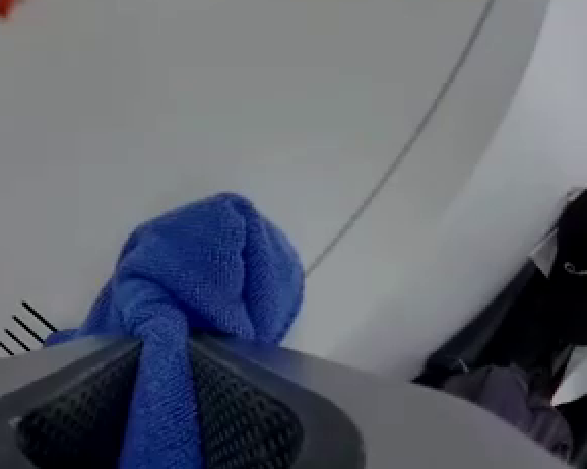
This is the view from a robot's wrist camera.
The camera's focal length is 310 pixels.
The cloth at x=198, y=287 lies at roughly 0.108m from the camera.
A straight line from pixel x=437, y=9 to the cloth at x=198, y=287 would be 0.145m long.
From the camera, pixel x=401, y=301 is more distant than pixel x=254, y=57 by 0.057m.
The estimated depth of pixel x=242, y=307 from the camera is 0.114m.
Judging by eye, pixel x=437, y=9 is 0.110m from the camera.
